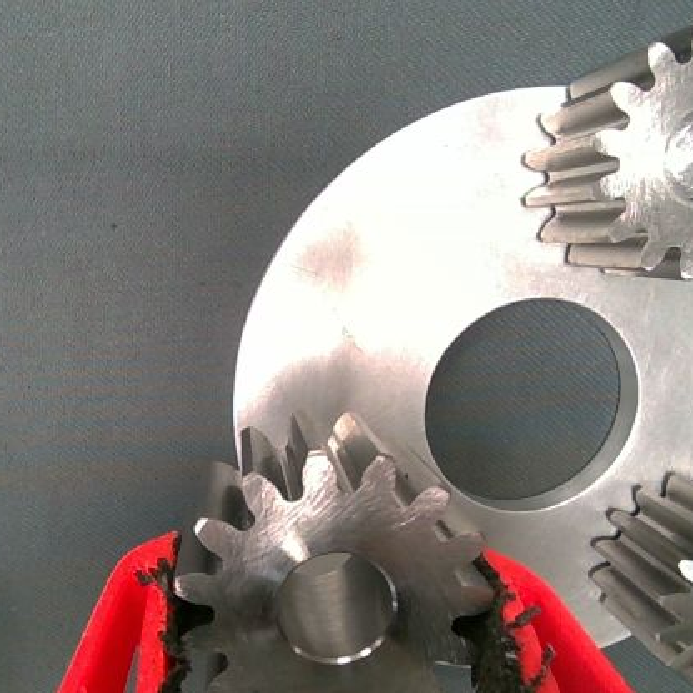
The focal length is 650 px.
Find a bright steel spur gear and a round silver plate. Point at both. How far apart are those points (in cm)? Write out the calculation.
Bright steel spur gear: at (339, 595), depth ≈ 9.1 cm
Round silver plate: at (417, 242), depth ≈ 14.2 cm
Offset across the image ≈ 6.7 cm
Depth offset = 14.2 - 9.1 = 5.1 cm
Distance = √(offset across the image² + depth offset²) = √(6.7² + 5.1²) = 8.4 cm
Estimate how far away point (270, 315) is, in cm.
14.5
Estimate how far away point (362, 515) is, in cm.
8.2
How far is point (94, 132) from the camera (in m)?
0.140
